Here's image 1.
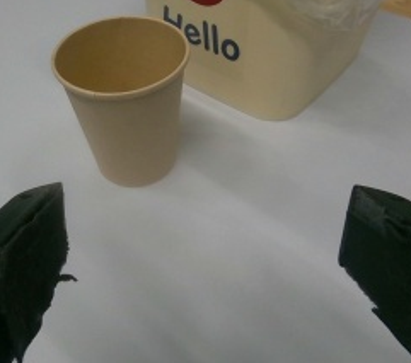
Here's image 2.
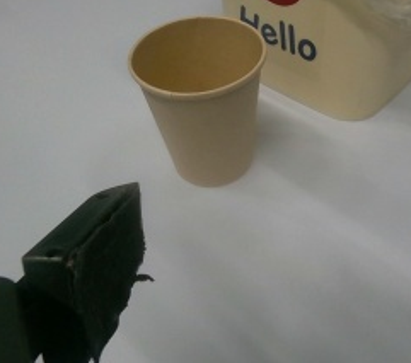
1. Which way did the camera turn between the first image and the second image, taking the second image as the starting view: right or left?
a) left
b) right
b)
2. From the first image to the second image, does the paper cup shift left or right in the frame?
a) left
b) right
b)
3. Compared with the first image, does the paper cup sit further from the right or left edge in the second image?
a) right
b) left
b)
